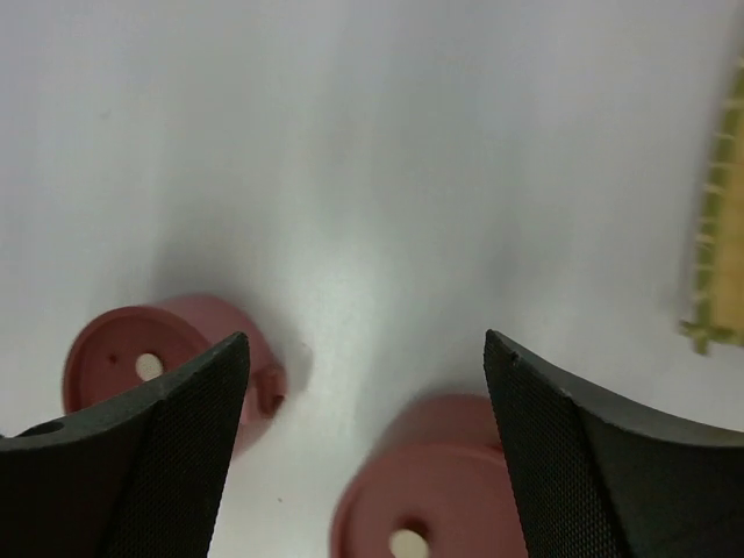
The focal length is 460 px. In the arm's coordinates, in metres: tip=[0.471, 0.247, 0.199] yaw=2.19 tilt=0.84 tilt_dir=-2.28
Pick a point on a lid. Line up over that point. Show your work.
Lid: pixel (133, 343)
Going straight down, the gripper lands at: (432, 295)
Gap right in the image ≈ -0.206 m
Gap up in the image ≈ -0.034 m
Image right, in the arm's axes = (cos(yaw), sin(yaw)) = (cos(2.19), sin(2.19)) = (-0.580, 0.814)
Image up, in the arm's axes = (-sin(yaw), cos(yaw)) = (-0.814, -0.580)
Move = gap right · image right + gap up · image up = -0.206 · (-0.580, 0.814) + (-0.034) · (-0.814, -0.580) = (0.147, -0.148) m
Goal = tip + move = (0.471, 0.247) + (0.147, -0.148) = (0.618, 0.099) m
Distance to move = √(0.147² + (-0.148)²) = 0.209 m
Already lined up (within 0.02 m)? 0.209 ≥ 0.02, so no
